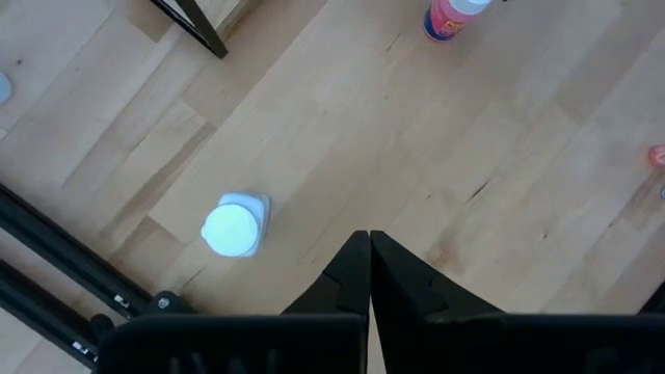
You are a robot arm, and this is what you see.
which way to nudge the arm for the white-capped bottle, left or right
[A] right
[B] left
[B]
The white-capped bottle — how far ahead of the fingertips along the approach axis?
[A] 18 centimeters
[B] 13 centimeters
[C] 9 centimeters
[B]
